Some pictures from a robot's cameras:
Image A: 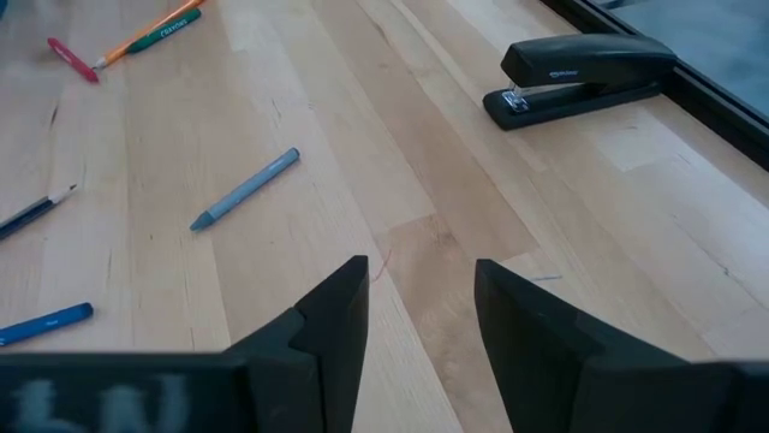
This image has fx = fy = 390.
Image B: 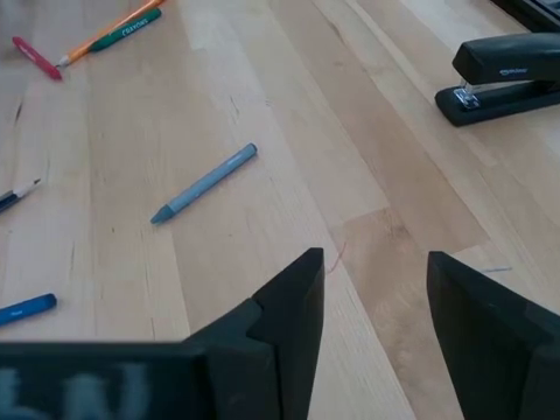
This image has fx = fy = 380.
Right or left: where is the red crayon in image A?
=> left
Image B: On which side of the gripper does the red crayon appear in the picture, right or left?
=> left
